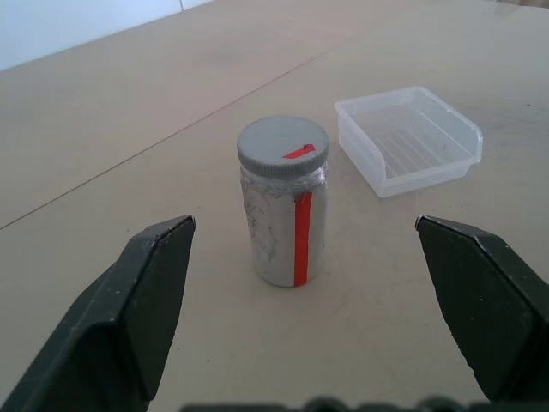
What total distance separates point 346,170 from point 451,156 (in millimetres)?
94

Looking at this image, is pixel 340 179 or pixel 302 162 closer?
pixel 302 162

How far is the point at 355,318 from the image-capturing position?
21.2 centimetres

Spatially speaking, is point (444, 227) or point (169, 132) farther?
point (169, 132)

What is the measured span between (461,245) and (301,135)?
0.377 feet

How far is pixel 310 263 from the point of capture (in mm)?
221

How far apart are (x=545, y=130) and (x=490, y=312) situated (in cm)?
37.0

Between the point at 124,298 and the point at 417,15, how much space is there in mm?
713

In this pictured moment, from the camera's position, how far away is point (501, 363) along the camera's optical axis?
0.219 feet

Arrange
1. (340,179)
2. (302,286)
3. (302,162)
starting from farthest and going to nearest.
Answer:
(340,179) → (302,286) → (302,162)

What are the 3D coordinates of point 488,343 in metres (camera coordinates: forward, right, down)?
(0.071, 0.045, 0.029)

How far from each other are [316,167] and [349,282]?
9.6 cm

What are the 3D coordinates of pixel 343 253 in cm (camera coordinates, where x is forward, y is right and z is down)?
(25.0, 5.1, 3.4)

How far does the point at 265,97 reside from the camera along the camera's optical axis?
0.42 m

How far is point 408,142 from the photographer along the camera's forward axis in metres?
0.34

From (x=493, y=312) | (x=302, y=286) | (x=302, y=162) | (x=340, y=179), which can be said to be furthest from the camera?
(x=340, y=179)

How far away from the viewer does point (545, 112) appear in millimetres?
364

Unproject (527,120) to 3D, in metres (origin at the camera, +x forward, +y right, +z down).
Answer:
(0.355, 0.269, -0.093)

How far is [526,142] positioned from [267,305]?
303mm

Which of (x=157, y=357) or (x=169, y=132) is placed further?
(x=169, y=132)

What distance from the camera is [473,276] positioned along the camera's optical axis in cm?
7.6

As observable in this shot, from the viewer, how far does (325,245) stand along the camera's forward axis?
0.26m

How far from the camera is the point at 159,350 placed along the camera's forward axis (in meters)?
0.07
